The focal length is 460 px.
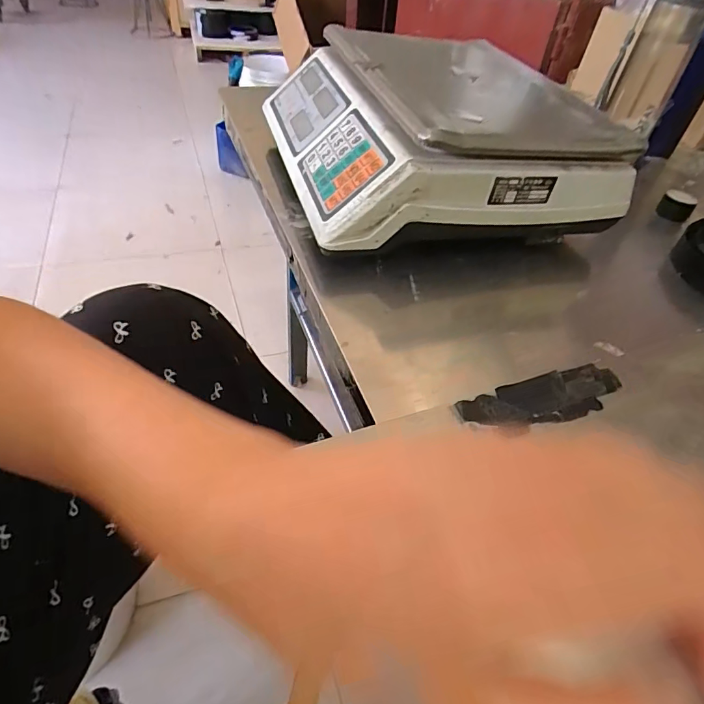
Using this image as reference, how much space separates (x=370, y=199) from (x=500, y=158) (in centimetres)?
11.8

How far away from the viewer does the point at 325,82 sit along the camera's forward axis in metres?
0.519

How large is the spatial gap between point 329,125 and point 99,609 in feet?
1.593

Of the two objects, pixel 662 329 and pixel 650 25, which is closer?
pixel 662 329

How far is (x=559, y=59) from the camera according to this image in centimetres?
94.3

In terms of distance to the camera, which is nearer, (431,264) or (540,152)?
(540,152)

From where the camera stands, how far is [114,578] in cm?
37.4

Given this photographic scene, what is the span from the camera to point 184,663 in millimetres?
822

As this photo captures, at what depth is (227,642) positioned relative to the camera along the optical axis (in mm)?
852

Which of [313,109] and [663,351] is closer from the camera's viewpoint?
[663,351]

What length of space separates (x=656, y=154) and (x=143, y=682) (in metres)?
1.199

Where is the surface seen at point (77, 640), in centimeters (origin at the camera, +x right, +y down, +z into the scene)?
(-20.7, 21.8, 34.8)

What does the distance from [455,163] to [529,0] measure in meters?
0.825

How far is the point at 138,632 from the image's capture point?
854 millimetres

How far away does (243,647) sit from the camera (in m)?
0.853

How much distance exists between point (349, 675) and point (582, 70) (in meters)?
1.151

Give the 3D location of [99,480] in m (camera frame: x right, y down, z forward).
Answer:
(-0.079, 0.040, 0.144)

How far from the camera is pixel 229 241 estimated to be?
1853mm

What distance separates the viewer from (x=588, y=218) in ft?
1.514

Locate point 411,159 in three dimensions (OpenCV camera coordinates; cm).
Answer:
(4.8, -15.6, 37.4)

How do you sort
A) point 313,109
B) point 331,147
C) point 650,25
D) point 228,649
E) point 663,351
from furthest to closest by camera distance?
point 228,649
point 650,25
point 313,109
point 331,147
point 663,351

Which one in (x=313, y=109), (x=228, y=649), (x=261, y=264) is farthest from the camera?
(x=261, y=264)

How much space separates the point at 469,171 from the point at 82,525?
1.381ft
